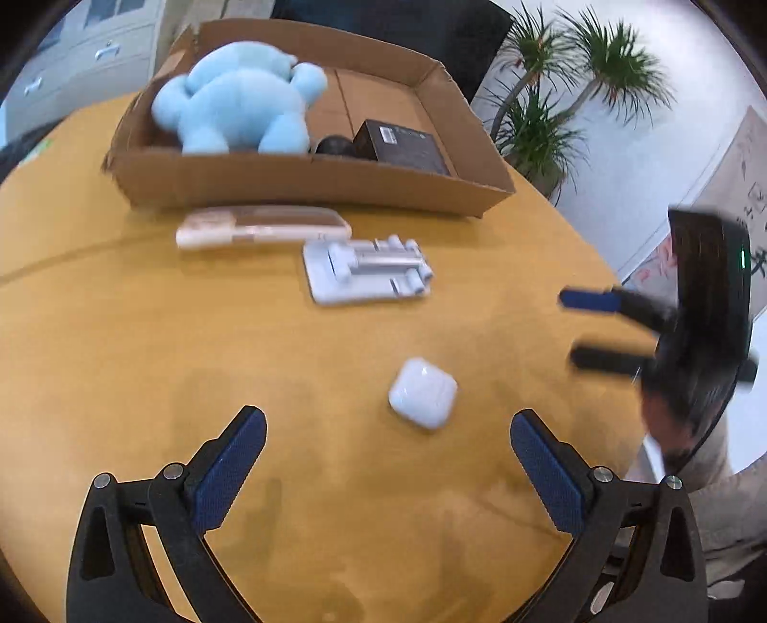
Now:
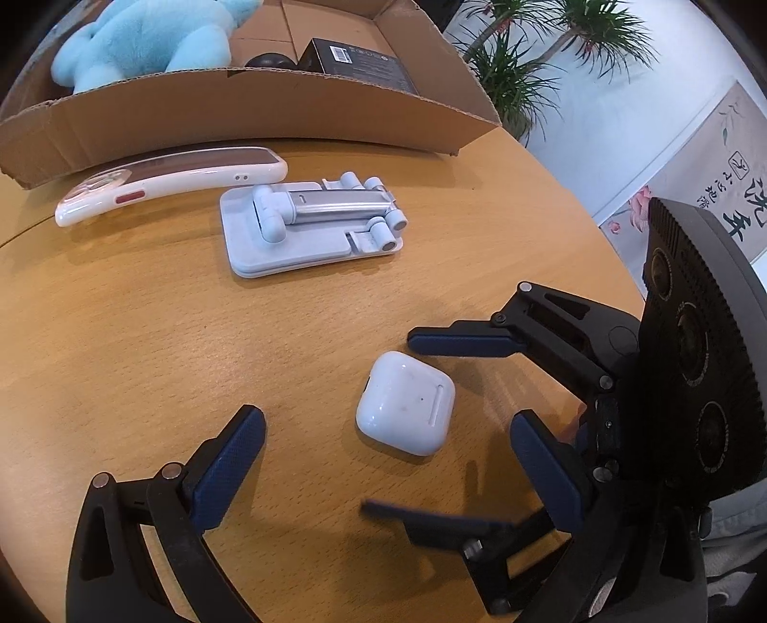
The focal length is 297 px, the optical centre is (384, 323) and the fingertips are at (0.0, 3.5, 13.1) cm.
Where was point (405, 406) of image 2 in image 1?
[420, 392]
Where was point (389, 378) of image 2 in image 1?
[410, 373]
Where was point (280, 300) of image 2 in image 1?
[344, 322]
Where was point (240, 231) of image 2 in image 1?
[319, 272]
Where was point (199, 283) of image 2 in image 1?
[288, 305]
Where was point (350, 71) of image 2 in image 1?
[396, 151]
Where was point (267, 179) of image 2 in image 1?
[337, 238]
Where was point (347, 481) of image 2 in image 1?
[378, 440]
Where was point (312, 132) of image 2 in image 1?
[368, 200]
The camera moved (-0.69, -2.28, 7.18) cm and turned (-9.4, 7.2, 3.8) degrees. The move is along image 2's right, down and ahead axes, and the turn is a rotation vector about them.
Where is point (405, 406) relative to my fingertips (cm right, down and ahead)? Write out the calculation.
In image 1: (420, 392)
Lens distortion: small
Corrected for the turn = (420, 392) rotated by (9.4, -7.2, -3.8) degrees = (385, 341)
Shift in y = 341 − 406 = -65 px
Pixels from centre = 341 − 323 = 18 px
Depth = (focal length × move down − pixels from centre × move ahead) ÷ shift = (297 × (-2.28) − 18 × 7.18) ÷ (-65) = (-677.16 − 129.24) ÷ (-65) = -806.4 ÷ (-65) = 12.4 cm
Right of the camera = (x − centre x) × depth ÷ focal length = (405 − 384) × 12.4 ÷ 297 = 0.9 cm
Down from the camera = (y − centre y) × depth ÷ focal length = (406 − 323) × 12.4 ÷ 297 = 3.5 cm
From the fingertips = (right, down, depth) − fingertips = (0.9, 3.5, 12.4) − (0.0, 3.5, 13.1) = (0.9, 0.0, -0.7) cm
Would closing now pinch that exact spot? yes
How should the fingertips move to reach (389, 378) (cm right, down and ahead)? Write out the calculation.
In image 1: (410, 373)
Lens distortion: small
Corrected for the turn = (410, 373) rotated by (9.4, -7.2, -3.8) degrees = (374, 323)
Shift in y = 323 − 378 = -55 px
Pixels from centre = 323 − 323 = 0 px
Depth = (focal length × move down − pixels from centre × move ahead) ÷ shift = (297 × (-2.28) − 0 × 7.18) ÷ (-55) = (-677.16 − 0) ÷ (-55) = -677.16 ÷ (-55) = 12.3 cm
Right of the camera = (x − centre x) × depth ÷ focal length = (389 − 384) × 12.3 ÷ 297 = 0.2 cm
Down from the camera = (y − centre y) × depth ÷ focal length = (378 − 323) × 12.3 ÷ 297 = 2.3 cm
From the fingertips = (right, down, depth) − fingertips = (0.2, 2.3, 12.3) − (0.0, 3.5, 13.1) = (0.2, -1.2, -0.8) cm
Would closing now pinch that exact spot? maybe
